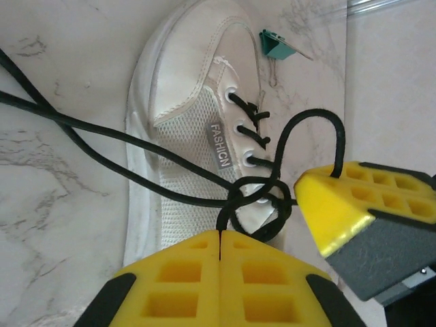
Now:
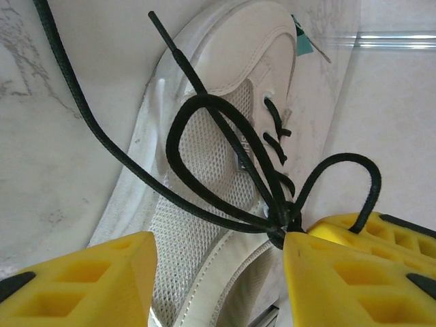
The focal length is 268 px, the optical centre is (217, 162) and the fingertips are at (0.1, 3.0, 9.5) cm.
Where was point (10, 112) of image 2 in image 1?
[60, 211]
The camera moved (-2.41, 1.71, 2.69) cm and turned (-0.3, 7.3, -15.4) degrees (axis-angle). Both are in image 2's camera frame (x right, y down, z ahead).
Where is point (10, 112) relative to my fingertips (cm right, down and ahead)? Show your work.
Match in image 1: (60, 211)
Lens distortion: small
Corrected for the turn = (60, 211) rotated by (0.3, -7.3, 15.4) degrees = (2, 162)
Shift in y = 162 - 112 = 50 px
Pixels from centre = 162 - 162 = 0 px
Depth = (focal length * move down - pixels from centre * move ahead) / shift = (268 * 1.71 - 0 * 2.69) / 50 = (458.28 - 0) / 50 = 458.28 / 50 = 9.2 cm
Right of the camera = (x - centre x) * depth / focal length = (10 - 217) * 9.2 / 268 = -7.1 cm
Down from the camera = (y - centre y) * depth / focal length = (112 - 162) * 9.2 / 268 = -1.7 cm
Offset = (right, down, depth) - fingertips = (-7.1, -1.7, 9.2) - (0.1, 3.0, 9.5) = (-7.2, -4.7, -0.3) cm
Between the fingers? no
